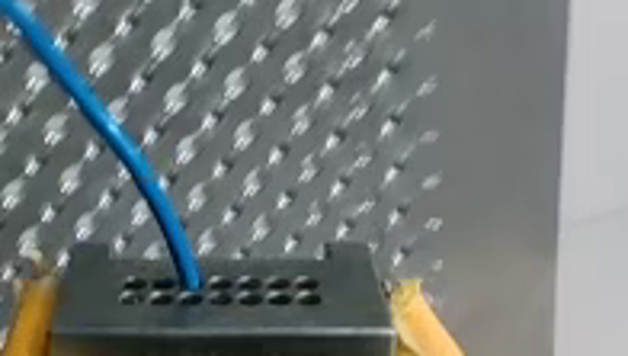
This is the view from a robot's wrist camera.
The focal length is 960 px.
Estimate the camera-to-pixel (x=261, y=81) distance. It's about 0.314m away.
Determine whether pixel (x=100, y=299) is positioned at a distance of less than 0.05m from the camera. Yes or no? No.
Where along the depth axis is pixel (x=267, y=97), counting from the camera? 0.320m or so.
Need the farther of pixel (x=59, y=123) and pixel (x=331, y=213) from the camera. Pixel (x=331, y=213), I'd say.
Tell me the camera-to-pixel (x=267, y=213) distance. Close to 0.344m.
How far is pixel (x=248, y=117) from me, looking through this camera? It's roughly 0.320m from the lens.
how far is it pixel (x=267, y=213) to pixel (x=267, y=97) Approximately 0.046m.
